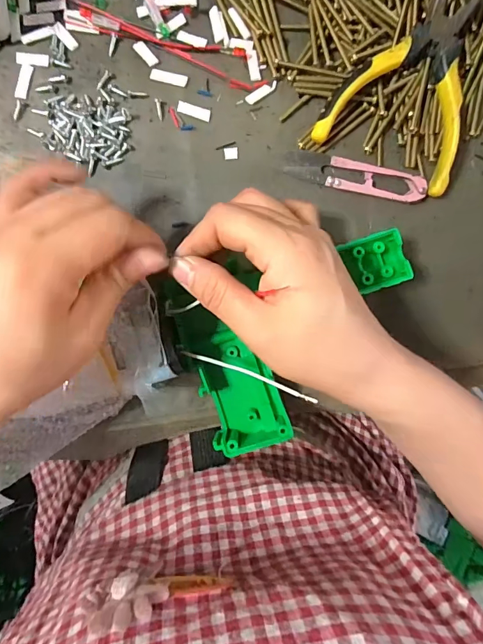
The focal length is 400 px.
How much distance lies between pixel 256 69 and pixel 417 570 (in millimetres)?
312

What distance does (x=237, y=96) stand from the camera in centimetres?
26.6

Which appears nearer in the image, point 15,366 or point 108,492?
point 15,366

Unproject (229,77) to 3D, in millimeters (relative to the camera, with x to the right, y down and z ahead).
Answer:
(-8, -172, 265)

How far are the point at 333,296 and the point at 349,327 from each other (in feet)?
0.05

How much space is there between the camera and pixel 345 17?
0.845 feet

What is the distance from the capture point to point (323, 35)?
0.849 feet

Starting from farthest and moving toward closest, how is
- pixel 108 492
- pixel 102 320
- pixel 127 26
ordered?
1. pixel 108 492
2. pixel 127 26
3. pixel 102 320

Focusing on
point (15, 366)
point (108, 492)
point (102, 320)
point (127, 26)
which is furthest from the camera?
point (108, 492)

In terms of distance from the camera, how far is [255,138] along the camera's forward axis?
0.884ft

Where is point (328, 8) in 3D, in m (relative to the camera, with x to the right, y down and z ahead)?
(0.060, -0.215, 0.256)

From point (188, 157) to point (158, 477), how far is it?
0.24 meters

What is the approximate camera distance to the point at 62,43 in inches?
9.99

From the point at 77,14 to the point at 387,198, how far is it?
0.25m

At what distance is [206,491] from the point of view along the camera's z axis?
0.898 ft

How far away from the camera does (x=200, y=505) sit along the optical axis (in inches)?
10.34

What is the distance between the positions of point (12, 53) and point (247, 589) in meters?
0.35

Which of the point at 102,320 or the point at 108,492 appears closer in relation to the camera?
the point at 102,320

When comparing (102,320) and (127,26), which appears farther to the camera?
(127,26)

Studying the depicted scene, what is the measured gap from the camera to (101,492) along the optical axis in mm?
334

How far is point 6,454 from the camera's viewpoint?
26.6 centimetres

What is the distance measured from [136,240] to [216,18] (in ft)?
0.65

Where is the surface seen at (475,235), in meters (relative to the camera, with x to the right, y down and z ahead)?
(0.169, -0.063, 0.287)
